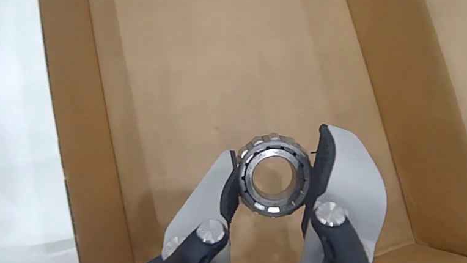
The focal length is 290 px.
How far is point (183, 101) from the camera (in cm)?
21.2
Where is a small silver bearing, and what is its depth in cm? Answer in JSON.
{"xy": [274, 204], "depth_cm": 12.3}
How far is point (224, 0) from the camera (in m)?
0.22
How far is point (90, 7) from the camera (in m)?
0.21
